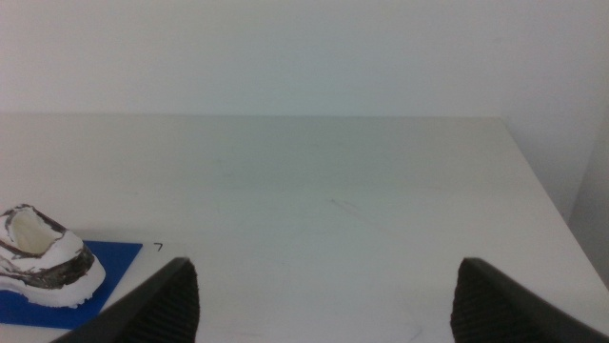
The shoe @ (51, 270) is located 30.2 centimeters from the end effector's fingertips.
